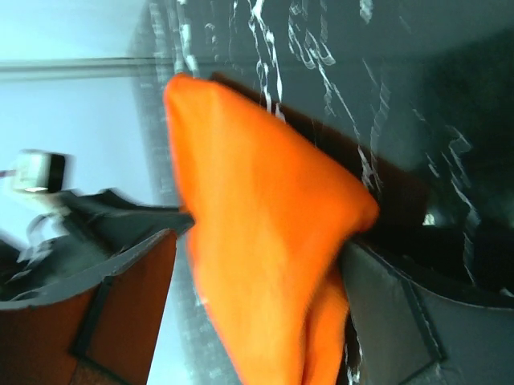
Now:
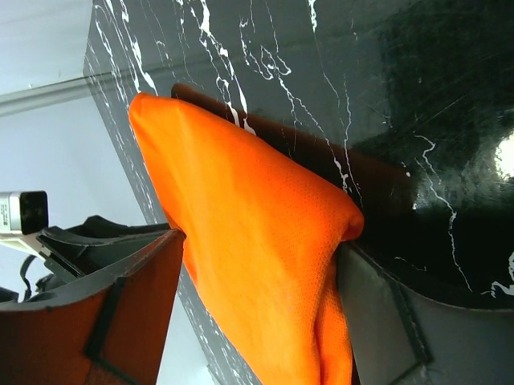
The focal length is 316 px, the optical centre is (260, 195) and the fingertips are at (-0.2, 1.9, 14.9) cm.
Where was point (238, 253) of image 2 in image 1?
[244, 235]
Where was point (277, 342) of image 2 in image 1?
[264, 329]
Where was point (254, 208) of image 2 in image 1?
[268, 193]
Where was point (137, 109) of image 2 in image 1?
[173, 88]
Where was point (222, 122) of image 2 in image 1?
[254, 106]
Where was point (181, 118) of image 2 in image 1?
[214, 99]
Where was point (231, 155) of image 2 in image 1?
[256, 139]
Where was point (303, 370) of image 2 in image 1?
[286, 362]
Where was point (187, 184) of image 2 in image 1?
[205, 164]
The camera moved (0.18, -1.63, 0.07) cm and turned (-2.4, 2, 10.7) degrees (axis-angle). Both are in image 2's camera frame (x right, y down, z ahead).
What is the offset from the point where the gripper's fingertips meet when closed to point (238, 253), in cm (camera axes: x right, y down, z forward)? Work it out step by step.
In image 1: (244, 235)
Lens distortion: small
Without the rotation = (244, 235) rotated by (2.4, -2, -10.7) degrees = (240, 225)
Disparity in y = 225 − 253 = -28 px
Pixels from centre = 225 − 195 = 30 px
Depth = (focal length × move down − pixels from centre × move ahead) / disparity = (316 × (-1.63) − 30 × 0.07) / (-28) = (-515.08 − 2.1) / (-28) = -517.18 / (-28) = 18.5 cm
Right of the camera = (x − centre x) × depth / focal length = (238 − 260) × 18.5 / 316 = -1.3 cm
Down from the camera = (y − centre y) × depth / focal length = (253 − 195) × 18.5 / 316 = 3.4 cm
Offset = (right, down, depth) − fingertips = (-1.3, 3.4, 18.5) − (-0.2, 1.9, 14.9) = (-1.1, 1.5, 3.6) cm
Between the fingers? no
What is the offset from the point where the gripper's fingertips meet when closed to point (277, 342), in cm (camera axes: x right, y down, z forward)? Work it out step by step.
In image 1: (264, 329)
Lens distortion: small
Without the rotation = (264, 329) rotated by (2.4, -2, -10.7) degrees = (276, 312)
Disparity in y = 312 − 342 = -30 px
Pixels from centre = 312 − 195 = 117 px
Depth = (focal length × move down − pixels from centre × move ahead) / disparity = (316 × (-1.63) − 117 × 0.07) / (-30) = (-515.08 − 8.19) / (-30) = -523.27 / (-30) = 17.4 cm
Right of the camera = (x − centre x) × depth / focal length = (277 − 260) × 17.4 / 316 = 0.9 cm
Down from the camera = (y − centre y) × depth / focal length = (342 − 195) × 17.4 / 316 = 8.1 cm
Offset = (right, down, depth) − fingertips = (0.9, 8.1, 17.4) − (-0.2, 1.9, 14.9) = (1.1, 6.2, 2.5) cm
Between the fingers? no
